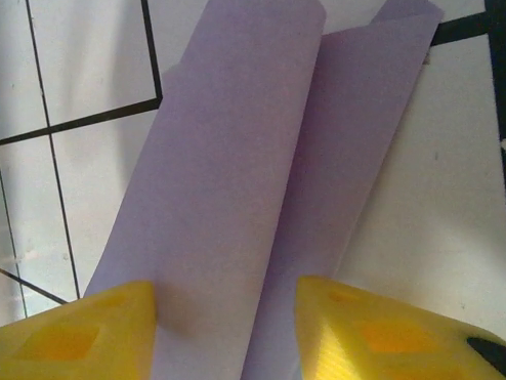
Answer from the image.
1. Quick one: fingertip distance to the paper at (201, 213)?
2.1 cm.
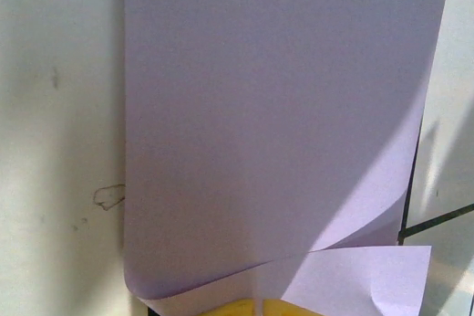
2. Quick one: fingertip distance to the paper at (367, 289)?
4.6 cm.
